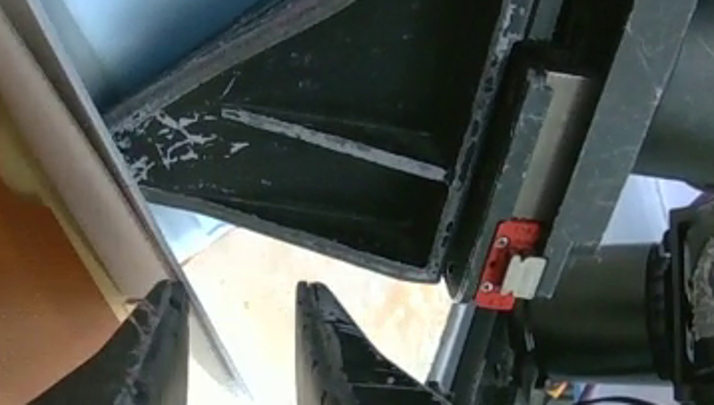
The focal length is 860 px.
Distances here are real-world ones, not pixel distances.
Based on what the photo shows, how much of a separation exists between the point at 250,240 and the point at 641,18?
135mm

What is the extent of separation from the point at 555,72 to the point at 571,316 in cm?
24.9

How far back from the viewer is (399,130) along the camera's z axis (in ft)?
0.58

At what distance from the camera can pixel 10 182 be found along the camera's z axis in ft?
0.56

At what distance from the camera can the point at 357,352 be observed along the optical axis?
0.360 feet

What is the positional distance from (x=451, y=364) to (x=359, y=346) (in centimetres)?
25.7

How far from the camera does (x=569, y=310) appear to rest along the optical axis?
15.18 inches

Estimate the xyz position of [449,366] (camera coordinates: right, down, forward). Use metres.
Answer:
(0.036, 0.066, 0.360)

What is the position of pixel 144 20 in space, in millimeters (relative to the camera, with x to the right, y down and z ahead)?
(-47, -40, 183)

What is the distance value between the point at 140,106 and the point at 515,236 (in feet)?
0.26

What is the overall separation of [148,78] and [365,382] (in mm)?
110

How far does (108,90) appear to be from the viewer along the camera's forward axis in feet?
0.60

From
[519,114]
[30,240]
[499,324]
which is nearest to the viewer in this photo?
[519,114]

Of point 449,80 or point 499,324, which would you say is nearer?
point 449,80

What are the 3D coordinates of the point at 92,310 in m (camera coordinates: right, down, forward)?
(-0.060, 0.024, 0.190)

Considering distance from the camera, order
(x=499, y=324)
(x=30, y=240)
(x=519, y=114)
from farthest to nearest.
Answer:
1. (x=499, y=324)
2. (x=30, y=240)
3. (x=519, y=114)

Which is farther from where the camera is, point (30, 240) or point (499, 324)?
point (499, 324)

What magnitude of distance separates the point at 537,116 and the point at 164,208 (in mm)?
88

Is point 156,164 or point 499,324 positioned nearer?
point 156,164

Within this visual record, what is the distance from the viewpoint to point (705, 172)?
0.18 metres

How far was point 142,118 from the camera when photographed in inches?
6.81

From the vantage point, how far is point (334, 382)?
0.10m

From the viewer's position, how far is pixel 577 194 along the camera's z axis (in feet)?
0.53
